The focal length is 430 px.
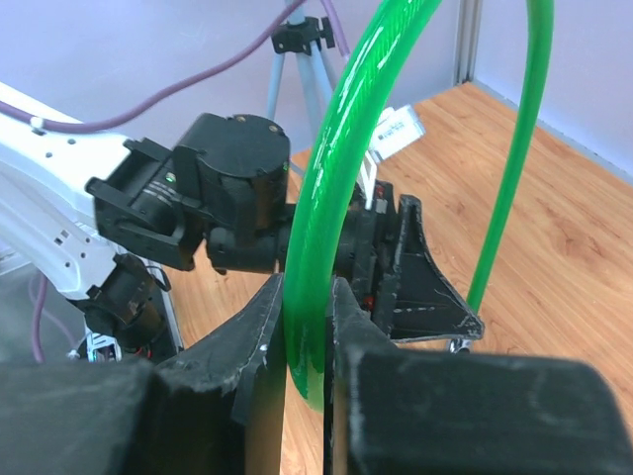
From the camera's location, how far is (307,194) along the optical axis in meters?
0.103

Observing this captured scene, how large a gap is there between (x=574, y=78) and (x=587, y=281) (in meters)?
0.355

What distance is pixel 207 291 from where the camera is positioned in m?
0.642

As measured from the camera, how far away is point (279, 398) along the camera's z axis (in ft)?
0.383

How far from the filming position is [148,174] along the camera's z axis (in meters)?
0.307

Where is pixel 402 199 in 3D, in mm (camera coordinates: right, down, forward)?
(54, -24, 267)

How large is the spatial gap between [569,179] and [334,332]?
713mm

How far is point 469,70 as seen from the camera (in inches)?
35.56

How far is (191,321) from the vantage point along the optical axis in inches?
24.02

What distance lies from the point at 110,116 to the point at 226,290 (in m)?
0.346

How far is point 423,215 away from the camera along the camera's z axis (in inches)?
26.39

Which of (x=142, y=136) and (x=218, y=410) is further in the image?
(x=142, y=136)

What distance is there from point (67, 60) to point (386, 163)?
526 millimetres

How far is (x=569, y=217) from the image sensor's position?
62.3 centimetres

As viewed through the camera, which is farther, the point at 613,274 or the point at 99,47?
the point at 99,47

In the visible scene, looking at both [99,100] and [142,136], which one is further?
[142,136]

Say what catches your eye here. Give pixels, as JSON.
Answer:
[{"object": "cable", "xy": [324, 198]}]

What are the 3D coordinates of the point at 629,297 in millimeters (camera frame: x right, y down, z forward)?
(395, 76, 528)
